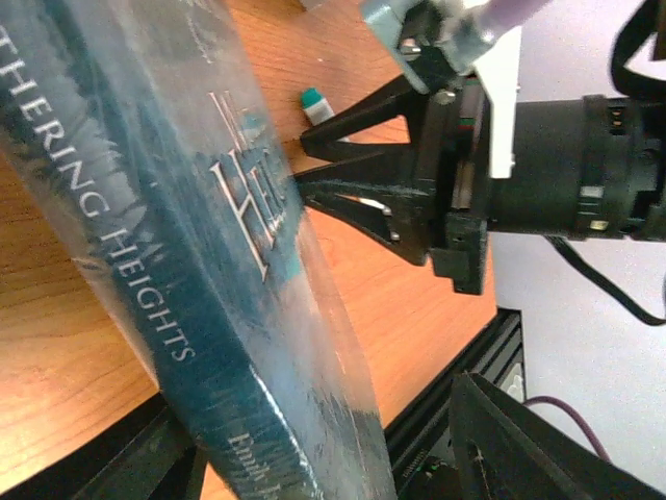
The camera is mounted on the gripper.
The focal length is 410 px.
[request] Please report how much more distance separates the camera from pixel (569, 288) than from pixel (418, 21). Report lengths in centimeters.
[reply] 39.9cm behind.
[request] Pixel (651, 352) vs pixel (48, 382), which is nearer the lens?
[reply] Going with pixel (48, 382).
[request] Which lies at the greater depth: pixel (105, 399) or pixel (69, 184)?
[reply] Pixel (105, 399) is more distant.
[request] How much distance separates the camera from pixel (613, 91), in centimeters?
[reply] I'd estimate 44.0cm.
